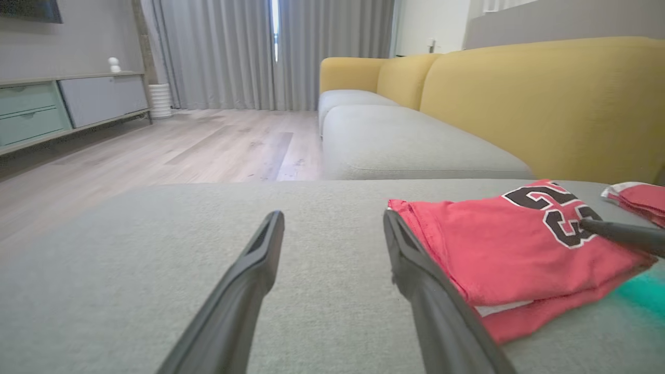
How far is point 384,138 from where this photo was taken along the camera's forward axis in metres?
0.776

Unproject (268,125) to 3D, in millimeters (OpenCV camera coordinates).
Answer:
(-645, -739, 2593)

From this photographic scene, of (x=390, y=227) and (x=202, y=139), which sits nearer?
(x=390, y=227)

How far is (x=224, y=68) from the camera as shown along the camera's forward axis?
3.311 meters

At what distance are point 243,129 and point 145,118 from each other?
1272 millimetres

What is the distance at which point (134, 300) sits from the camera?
0.686 ft

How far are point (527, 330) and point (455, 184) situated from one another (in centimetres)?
29.3

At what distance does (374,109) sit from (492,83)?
0.534 m

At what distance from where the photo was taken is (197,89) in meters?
3.393

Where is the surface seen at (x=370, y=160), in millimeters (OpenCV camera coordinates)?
(100, -96, 659)

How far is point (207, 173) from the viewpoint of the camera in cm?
143.0

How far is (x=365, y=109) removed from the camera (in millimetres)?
1300

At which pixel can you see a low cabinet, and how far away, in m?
(62, 103), 1.558 m

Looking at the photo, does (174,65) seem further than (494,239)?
Yes

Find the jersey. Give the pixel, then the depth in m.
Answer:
(499,243), 0.234 m

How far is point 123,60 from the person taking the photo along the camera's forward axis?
8.239 feet

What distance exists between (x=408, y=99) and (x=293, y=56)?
221.4cm

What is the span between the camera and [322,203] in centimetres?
36.0

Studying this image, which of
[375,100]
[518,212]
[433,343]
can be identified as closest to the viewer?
[433,343]
